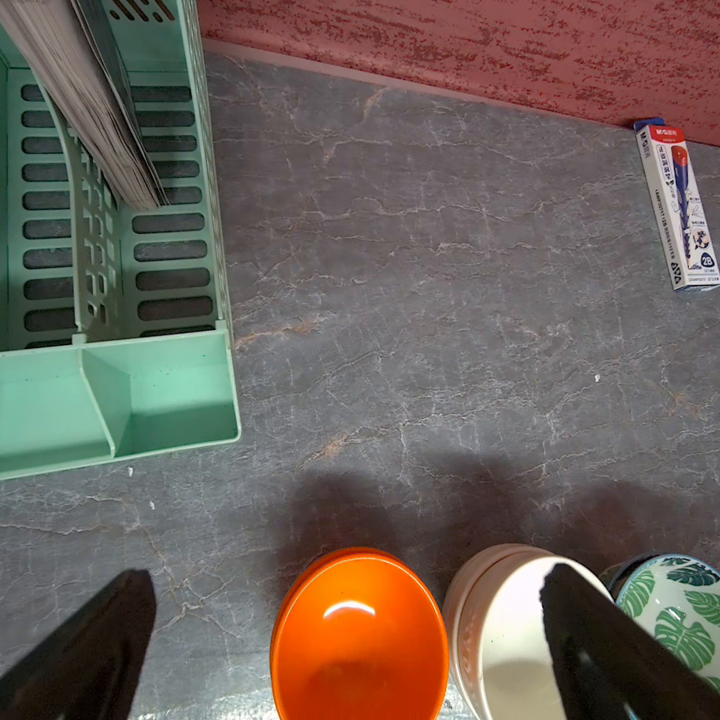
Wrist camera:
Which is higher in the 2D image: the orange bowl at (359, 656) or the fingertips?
In the 2D image, the fingertips appear higher than the orange bowl at (359, 656).
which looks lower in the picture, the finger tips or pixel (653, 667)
In the picture, pixel (653, 667) appears lower than the finger tips.
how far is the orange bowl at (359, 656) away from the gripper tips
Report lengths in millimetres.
246 millimetres.
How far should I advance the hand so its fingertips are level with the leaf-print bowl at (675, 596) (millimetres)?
That'd be 153 millimetres.
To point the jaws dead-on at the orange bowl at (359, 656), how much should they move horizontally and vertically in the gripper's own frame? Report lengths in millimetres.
Go 10 millimetres to the right and 222 millimetres down.
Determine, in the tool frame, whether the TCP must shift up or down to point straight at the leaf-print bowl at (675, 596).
Go down.
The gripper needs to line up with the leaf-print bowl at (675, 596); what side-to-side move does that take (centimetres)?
It's 27.6 centimetres to the right.
